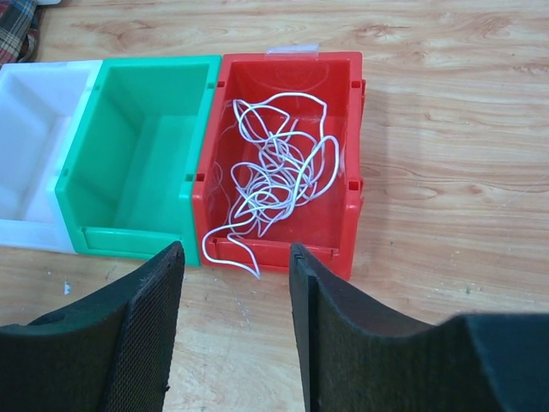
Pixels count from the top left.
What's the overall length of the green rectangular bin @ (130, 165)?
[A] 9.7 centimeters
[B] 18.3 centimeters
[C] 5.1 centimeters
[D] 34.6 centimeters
B
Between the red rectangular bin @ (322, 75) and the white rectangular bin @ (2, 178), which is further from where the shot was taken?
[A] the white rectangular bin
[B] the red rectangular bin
A
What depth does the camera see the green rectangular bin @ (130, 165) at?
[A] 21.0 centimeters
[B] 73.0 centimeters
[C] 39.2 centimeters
C
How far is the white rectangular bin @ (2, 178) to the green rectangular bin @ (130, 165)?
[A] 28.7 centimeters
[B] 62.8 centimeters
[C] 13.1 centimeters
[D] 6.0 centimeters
C
